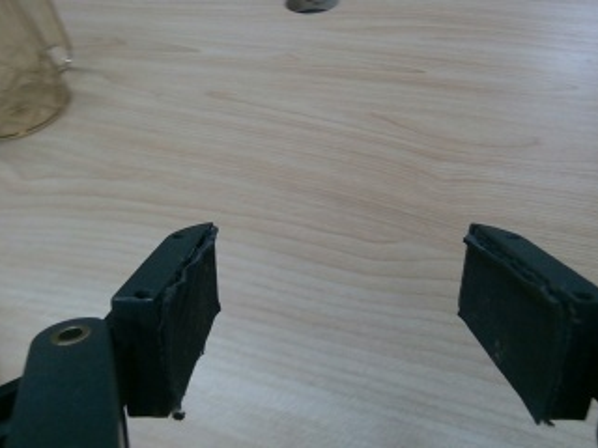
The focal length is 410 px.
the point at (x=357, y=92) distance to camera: 27.4cm.
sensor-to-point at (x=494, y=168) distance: 21.9cm.
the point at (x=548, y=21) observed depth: 31.6cm.
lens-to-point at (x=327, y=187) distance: 22.0cm.
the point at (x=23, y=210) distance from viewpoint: 22.7cm.
